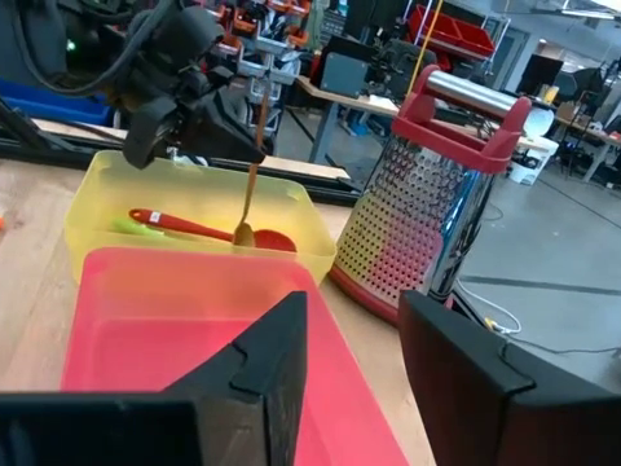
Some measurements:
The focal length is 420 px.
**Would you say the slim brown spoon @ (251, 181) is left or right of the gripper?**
In this image, the slim brown spoon @ (251, 181) sits on the gripper's left.

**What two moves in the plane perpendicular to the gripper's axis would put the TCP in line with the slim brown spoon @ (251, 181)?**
In the tool frame, pointing the fingers straight at the slim brown spoon @ (251, 181) calls for a shift of 0.081 m to the left and 0.059 m down.

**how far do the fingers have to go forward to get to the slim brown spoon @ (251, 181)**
Only counting the approach direction, the slim brown spoon @ (251, 181) is forward of the fingertip plane by 0.381 m.

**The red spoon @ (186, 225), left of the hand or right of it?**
In the photo, the red spoon @ (186, 225) is found to the left of the gripper.

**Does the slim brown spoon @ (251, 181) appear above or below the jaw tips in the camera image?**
The slim brown spoon @ (251, 181) appears above the jaw tips in the camera image.

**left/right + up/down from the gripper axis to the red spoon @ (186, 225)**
In the gripper's frame, pointing the fingers straight at the red spoon @ (186, 225) calls for a shift of 0.159 m to the left and 0.109 m down.

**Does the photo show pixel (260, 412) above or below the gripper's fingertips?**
In the photo, pixel (260, 412) is below the gripper's fingertips.

